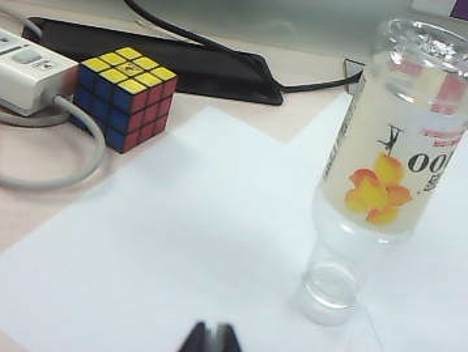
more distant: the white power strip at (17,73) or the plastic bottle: white power strip
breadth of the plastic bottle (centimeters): 5.9
